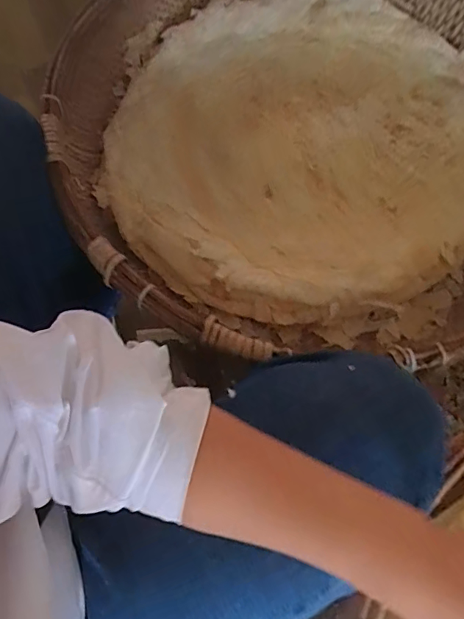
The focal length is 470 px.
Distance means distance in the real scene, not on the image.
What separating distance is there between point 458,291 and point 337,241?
0.579 feet

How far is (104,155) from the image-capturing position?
2.254 ft

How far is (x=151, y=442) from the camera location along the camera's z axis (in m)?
0.252

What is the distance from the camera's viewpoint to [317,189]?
0.654 metres

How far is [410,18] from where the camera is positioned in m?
0.751

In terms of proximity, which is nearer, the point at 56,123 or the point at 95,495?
the point at 95,495

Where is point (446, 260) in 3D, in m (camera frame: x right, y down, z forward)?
(0.262, -0.060, 0.581)

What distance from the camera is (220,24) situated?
752mm

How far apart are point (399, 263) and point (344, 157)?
0.625 ft

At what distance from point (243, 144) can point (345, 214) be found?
18.1cm

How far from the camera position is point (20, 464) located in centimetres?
23.6

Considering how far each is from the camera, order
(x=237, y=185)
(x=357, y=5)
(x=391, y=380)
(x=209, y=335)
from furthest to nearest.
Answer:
1. (x=357, y=5)
2. (x=237, y=185)
3. (x=209, y=335)
4. (x=391, y=380)

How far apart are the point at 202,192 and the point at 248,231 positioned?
9.0 centimetres

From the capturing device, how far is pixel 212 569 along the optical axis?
344 mm

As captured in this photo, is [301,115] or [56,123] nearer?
[56,123]

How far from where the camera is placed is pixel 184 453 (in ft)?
0.829

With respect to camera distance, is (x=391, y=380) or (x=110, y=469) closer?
(x=110, y=469)

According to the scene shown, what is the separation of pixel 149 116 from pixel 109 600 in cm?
61.9

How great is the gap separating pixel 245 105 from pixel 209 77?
0.088 meters

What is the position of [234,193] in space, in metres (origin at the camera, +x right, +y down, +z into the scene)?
(0.004, -0.161, 0.648)

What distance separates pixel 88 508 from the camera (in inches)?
10.08

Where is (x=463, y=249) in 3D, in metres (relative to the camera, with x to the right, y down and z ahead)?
(0.285, -0.075, 0.587)

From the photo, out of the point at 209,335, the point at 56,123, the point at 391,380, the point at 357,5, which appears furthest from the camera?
the point at 357,5
